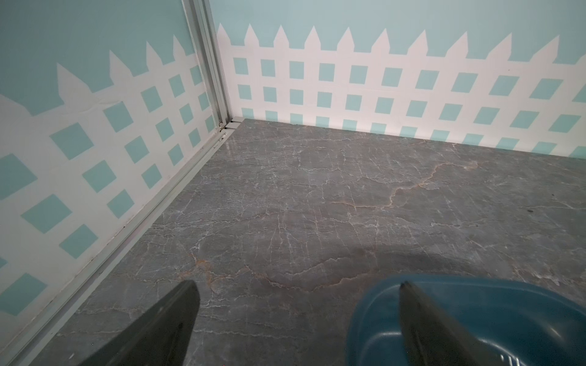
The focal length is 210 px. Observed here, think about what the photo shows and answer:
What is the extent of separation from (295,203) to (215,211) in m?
0.106

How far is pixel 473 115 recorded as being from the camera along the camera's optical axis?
38.3 cm

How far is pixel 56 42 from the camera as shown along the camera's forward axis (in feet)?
0.672

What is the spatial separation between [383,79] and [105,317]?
481 millimetres

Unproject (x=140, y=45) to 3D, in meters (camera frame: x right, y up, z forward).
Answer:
(-0.219, 0.174, 0.287)

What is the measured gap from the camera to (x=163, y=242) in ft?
0.767

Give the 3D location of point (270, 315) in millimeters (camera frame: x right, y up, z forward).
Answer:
(-22, -114, 181)

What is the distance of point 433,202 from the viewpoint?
277mm

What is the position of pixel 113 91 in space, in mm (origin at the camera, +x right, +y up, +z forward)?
(-234, 103, 263)

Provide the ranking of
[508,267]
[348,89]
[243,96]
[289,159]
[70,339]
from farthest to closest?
[243,96] → [348,89] → [289,159] → [508,267] → [70,339]

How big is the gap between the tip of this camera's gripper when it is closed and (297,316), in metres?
0.107

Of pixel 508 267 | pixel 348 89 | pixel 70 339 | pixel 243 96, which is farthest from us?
pixel 243 96

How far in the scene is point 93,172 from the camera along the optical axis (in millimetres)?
254

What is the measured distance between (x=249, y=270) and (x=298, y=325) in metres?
0.067

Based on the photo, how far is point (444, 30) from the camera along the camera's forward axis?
12.72 inches

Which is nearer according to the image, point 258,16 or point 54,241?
point 54,241

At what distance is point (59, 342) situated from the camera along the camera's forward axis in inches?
6.60

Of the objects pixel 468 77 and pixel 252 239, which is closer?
pixel 252 239

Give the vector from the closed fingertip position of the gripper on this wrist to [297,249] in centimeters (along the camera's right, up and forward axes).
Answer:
(0.2, -2.4, 13.2)

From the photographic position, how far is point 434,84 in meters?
0.368

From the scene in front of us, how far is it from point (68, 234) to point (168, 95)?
0.225 metres

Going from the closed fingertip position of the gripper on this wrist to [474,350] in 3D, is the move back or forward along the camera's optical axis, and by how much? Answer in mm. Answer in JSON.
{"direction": "back", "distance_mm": 35}

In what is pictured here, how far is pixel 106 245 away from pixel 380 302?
331mm

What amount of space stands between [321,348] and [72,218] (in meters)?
0.304

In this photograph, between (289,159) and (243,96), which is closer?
(289,159)

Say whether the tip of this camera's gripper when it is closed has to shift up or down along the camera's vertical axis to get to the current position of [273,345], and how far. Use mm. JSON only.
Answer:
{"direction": "down", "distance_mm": 76}

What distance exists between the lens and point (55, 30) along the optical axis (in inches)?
7.97
